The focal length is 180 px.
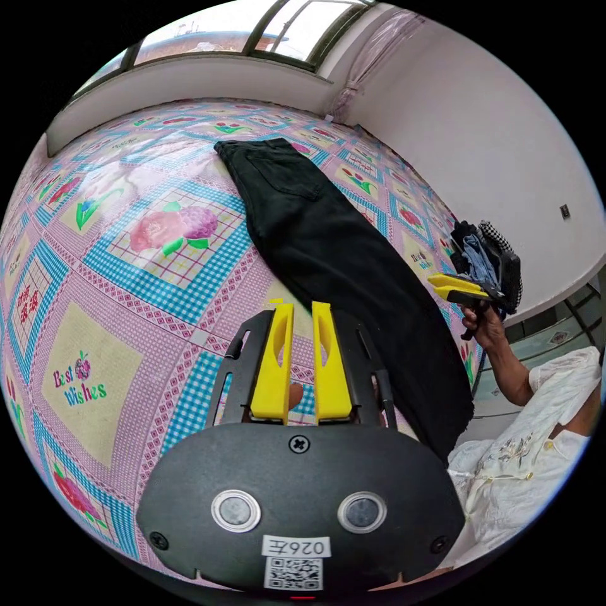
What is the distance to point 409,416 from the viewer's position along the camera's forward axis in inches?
9.22

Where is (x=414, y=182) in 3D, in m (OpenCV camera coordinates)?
(0.779, -0.898, 0.935)

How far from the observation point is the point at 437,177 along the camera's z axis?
2.998 feet

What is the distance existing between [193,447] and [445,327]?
0.456 m

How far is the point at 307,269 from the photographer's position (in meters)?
0.252

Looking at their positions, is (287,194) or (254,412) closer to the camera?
(254,412)

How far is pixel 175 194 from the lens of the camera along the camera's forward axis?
22.4 centimetres

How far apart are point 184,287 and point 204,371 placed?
4.03 inches

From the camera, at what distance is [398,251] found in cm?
40.3

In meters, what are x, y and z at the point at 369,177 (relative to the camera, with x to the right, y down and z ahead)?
(0.258, -0.528, 0.572)

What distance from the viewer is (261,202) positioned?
10.20 inches

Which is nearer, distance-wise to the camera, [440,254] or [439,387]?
[439,387]

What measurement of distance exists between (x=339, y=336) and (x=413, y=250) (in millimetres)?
493

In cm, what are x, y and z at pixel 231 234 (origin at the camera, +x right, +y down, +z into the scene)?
(-11.2, -11.1, 24.0)

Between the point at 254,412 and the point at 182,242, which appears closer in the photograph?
the point at 254,412

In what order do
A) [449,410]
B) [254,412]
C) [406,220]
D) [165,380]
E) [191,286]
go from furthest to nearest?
[406,220], [449,410], [191,286], [165,380], [254,412]

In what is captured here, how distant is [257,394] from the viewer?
68 millimetres

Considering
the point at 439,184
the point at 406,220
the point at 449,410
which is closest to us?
the point at 449,410

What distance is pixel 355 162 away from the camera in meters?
0.598

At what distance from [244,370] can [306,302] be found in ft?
0.565

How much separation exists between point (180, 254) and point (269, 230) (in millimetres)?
131

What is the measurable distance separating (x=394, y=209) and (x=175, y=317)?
0.684m

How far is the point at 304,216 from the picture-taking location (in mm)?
293
